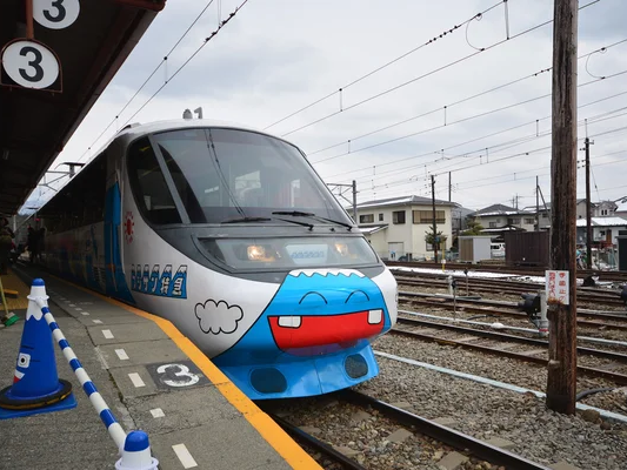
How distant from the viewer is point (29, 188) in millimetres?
18533

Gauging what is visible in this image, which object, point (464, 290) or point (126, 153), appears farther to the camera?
point (464, 290)

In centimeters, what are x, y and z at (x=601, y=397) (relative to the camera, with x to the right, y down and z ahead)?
(331, 187, 557)

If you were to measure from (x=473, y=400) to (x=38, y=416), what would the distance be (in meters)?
4.22

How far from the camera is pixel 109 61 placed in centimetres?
687

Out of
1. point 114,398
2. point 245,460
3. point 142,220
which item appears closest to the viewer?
point 245,460

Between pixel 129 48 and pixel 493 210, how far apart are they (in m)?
67.2

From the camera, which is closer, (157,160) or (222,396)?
(222,396)

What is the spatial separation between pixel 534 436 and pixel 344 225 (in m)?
2.73

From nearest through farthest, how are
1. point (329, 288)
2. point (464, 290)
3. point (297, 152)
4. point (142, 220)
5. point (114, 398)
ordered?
point (114, 398)
point (329, 288)
point (142, 220)
point (297, 152)
point (464, 290)

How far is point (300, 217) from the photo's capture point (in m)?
5.20

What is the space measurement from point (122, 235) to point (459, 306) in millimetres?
9337

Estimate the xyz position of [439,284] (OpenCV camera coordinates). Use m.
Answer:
(4.63, 1.84, 17.97)

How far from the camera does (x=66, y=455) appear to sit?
2.52 meters

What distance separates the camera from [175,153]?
5.16m

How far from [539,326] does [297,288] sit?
6.36 meters

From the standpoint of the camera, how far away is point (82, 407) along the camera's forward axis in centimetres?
309

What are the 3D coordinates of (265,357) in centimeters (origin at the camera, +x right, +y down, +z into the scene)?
(-41, 104, 418)

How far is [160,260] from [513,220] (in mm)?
62351

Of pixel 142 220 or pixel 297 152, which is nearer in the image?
pixel 142 220

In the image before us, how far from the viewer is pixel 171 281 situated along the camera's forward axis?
458cm

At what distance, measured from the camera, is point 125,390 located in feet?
10.6

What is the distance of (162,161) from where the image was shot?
5103 millimetres
